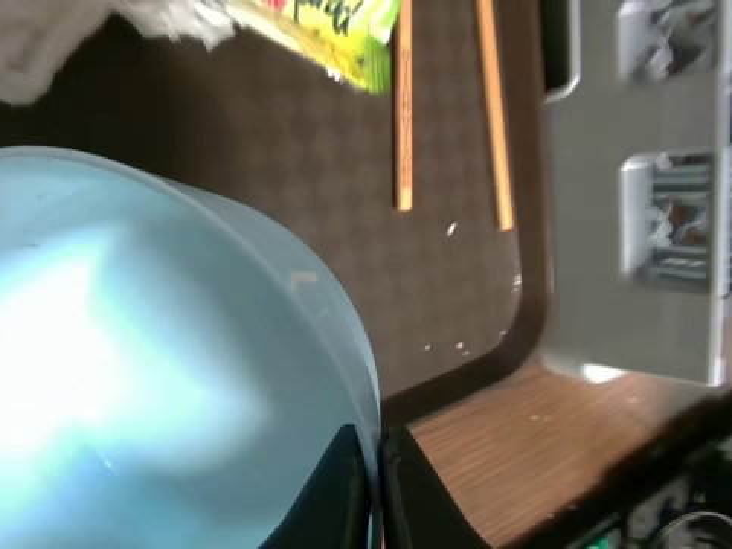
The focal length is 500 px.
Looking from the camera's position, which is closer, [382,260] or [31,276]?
[31,276]

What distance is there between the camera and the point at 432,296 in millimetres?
257

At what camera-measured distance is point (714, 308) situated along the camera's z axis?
0.217 meters

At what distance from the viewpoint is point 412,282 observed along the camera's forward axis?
0.819ft

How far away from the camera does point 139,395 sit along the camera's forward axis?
13.9 cm

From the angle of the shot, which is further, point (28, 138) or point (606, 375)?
point (606, 375)

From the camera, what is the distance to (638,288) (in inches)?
9.63

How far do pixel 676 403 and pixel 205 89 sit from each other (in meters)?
0.425

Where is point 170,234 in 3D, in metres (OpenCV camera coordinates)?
(-0.048, -0.010, 0.121)

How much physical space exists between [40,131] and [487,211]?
0.203m

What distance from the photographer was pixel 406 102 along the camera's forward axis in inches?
9.09

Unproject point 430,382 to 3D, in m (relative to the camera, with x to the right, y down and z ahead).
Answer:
(0.035, 0.058, 0.266)

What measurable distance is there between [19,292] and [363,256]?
0.465 feet

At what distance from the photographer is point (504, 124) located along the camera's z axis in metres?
0.262

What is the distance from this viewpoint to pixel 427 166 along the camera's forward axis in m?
0.244

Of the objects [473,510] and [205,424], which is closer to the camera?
[205,424]

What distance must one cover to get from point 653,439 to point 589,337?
190 millimetres

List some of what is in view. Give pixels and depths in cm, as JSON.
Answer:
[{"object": "blue bowl", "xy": [107, 351], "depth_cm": 13.5}, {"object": "tissue", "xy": [16, 48], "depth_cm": 15.7}]
